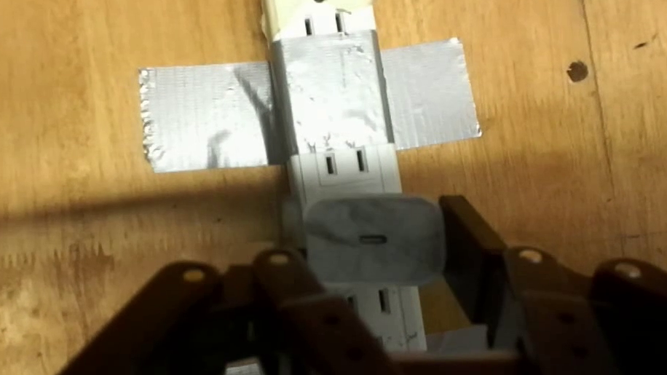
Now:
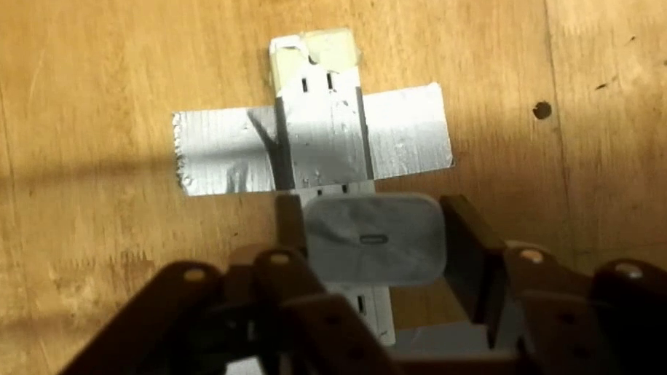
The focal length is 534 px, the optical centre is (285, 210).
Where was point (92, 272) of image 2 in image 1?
[31, 272]
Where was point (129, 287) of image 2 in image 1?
[80, 290]
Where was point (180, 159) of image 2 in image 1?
[148, 126]
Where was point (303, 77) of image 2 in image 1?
[306, 17]
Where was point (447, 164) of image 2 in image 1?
[472, 134]
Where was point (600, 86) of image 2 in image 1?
[639, 45]
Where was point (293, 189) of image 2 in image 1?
[296, 156]
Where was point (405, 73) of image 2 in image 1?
[421, 26]
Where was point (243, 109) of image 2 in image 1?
[227, 66]
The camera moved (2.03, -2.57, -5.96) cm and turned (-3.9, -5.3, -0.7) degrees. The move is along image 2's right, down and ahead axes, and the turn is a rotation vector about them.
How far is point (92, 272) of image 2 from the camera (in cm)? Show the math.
Match in image 1: (31, 272)
Lens distortion: small
Corrected for the turn = (31, 272) rotated by (3.9, 5.3, 0.7) degrees = (90, 231)
Disparity in y = 231 − 272 = -41 px
Pixels from centre = 231 − 210 = 21 px
Depth = (focal length × move down − pixels from centre × move ahead) / disparity = (534 × (-2.57) − 21 × (-5.96)) / (-41) = (-1372.38 − (-125.16)) / (-41) = -1247.22 / (-41) = 30.4 cm
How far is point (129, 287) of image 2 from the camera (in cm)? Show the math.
Match in image 1: (80, 290)
Lens distortion: small
Corrected for the turn = (80, 290) rotated by (3.9, 5.3, 0.7) degrees = (135, 249)
Disparity in y = 249 − 287 = -38 px
Pixels from centre = 249 − 210 = 39 px
Depth = (focal length × move down − pixels from centre × move ahead) / disparity = (534 × (-2.57) − 39 × (-5.96)) / (-38) = (-1372.38 − (-232.44)) / (-38) = -1139.94 / (-38) = 30.0 cm
